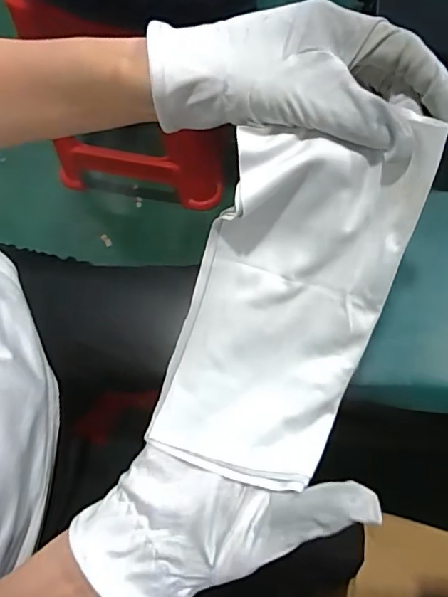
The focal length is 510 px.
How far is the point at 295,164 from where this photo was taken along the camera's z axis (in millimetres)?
263

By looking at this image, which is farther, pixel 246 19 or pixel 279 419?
pixel 279 419

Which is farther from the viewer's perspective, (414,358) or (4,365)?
(4,365)

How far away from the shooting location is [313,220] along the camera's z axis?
0.934 feet

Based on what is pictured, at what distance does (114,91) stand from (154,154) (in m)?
0.856

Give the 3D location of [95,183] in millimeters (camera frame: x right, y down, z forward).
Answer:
(-312, -291, 1278)

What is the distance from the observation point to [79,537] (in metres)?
0.297

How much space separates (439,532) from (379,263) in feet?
1.840

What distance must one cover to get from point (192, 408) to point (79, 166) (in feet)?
3.328

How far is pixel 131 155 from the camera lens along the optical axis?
1116 millimetres

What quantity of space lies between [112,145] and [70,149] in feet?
0.351

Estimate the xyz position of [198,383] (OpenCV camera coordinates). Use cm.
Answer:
(-1.3, 4.9, 30.9)

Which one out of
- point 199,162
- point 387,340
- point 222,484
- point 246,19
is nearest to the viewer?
point 246,19

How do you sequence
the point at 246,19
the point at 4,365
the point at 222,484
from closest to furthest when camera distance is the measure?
the point at 246,19
the point at 222,484
the point at 4,365

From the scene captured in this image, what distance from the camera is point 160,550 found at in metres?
0.286

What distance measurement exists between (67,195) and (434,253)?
1059mm

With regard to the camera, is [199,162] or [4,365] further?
[199,162]

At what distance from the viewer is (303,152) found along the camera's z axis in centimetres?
26.3

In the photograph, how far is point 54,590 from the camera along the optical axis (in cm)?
30.0

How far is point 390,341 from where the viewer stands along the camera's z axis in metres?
0.380

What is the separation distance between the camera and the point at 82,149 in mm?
1125

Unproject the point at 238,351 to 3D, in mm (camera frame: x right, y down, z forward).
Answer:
(10, 30, 302)

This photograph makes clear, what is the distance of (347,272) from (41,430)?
302 mm
